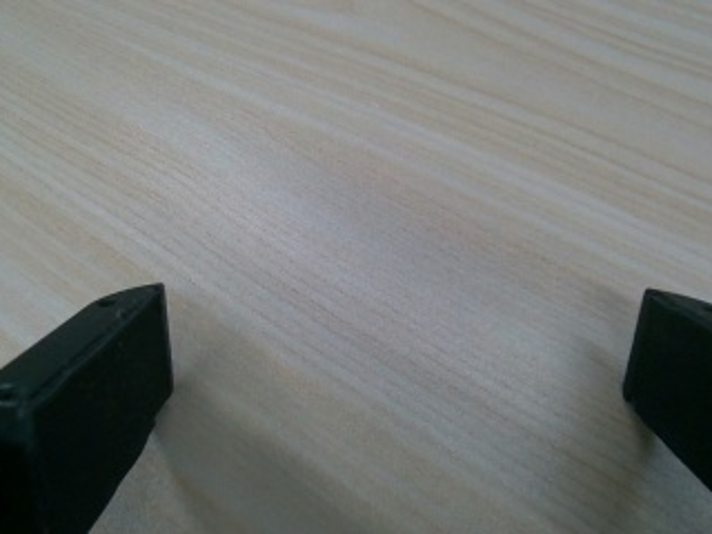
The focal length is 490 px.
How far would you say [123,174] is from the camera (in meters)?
0.12

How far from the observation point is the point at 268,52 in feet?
0.47

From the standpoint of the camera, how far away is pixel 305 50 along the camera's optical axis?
145 mm

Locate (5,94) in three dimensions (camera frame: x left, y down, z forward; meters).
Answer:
(0.101, -0.050, 0.137)

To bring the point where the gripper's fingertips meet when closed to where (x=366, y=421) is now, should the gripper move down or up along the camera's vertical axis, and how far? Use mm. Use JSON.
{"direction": "down", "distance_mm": 25}

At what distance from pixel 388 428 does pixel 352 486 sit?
0.01m

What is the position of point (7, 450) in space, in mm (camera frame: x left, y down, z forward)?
(35, 19, 48)

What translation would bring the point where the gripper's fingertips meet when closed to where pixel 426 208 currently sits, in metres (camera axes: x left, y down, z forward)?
(-0.010, -0.021, 0.007)

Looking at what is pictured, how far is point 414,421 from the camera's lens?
9.7 cm

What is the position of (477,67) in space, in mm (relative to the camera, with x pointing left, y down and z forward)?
(-35, -58, 141)

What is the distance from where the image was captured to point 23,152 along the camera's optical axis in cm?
12.8

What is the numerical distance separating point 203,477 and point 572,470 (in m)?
0.07

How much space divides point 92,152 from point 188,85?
0.108 feet

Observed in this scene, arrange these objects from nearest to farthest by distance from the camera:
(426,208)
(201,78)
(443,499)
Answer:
1. (443,499)
2. (426,208)
3. (201,78)

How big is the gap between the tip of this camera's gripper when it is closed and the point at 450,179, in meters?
0.04

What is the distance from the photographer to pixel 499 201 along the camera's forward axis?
12.0cm

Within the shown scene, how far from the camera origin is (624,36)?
147 millimetres

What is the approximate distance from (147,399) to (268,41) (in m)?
0.12

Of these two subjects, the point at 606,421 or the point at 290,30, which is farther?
the point at 290,30

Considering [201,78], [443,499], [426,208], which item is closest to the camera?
[443,499]

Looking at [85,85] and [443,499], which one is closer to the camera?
[443,499]

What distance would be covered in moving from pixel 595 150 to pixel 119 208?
124mm

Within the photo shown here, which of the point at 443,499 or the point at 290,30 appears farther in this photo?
the point at 290,30

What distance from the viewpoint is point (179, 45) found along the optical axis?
146 mm

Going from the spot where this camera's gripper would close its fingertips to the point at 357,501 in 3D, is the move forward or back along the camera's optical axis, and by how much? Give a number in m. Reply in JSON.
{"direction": "back", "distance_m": 0.022}

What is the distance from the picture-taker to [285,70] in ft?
0.46

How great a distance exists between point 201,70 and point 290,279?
7.4 centimetres
